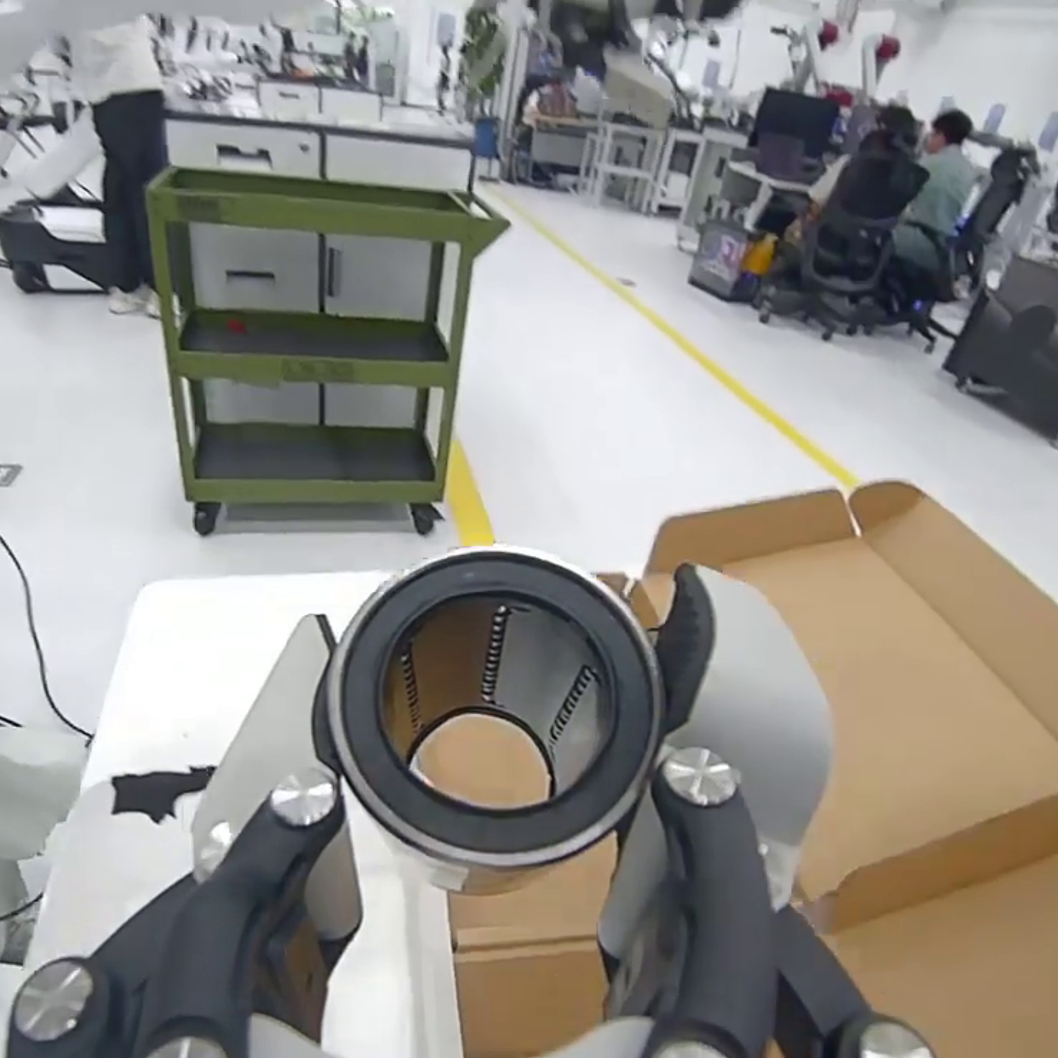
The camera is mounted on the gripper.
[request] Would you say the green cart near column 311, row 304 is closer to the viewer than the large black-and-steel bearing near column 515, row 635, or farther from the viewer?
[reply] farther
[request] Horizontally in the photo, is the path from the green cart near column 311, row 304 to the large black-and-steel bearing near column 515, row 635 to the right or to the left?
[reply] right
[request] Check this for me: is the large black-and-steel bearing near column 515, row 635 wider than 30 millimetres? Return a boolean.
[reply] true
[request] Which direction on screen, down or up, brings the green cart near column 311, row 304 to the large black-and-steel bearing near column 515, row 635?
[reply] down
